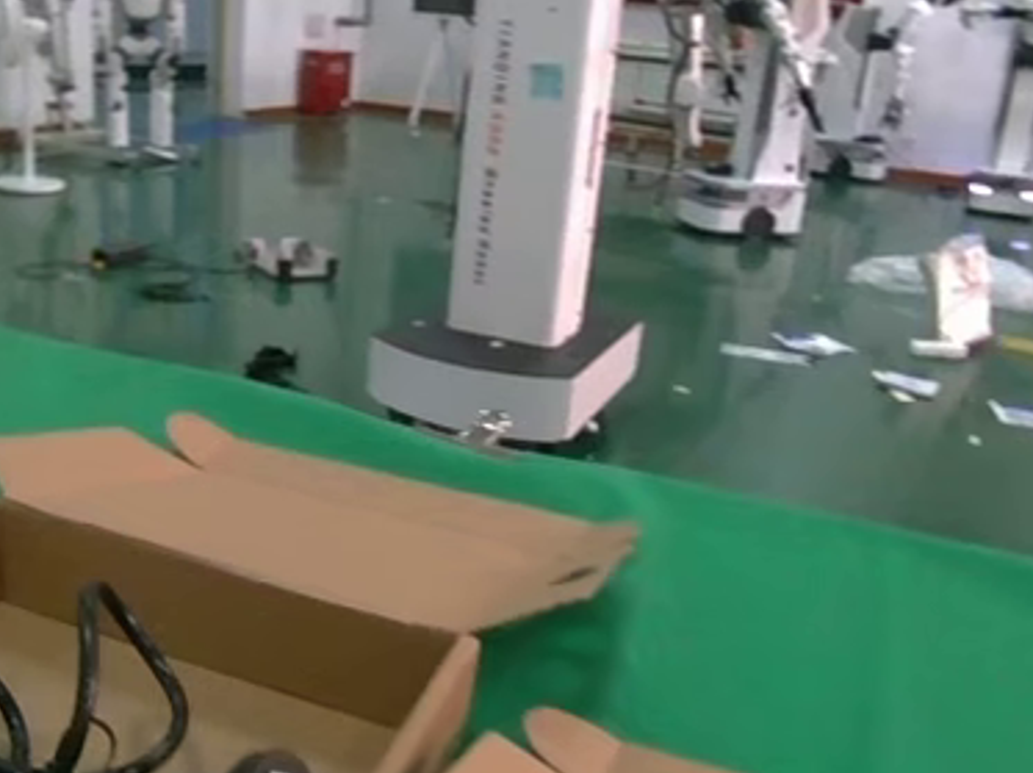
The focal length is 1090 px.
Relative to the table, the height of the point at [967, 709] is 0 mm.
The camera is 288 mm above the table.
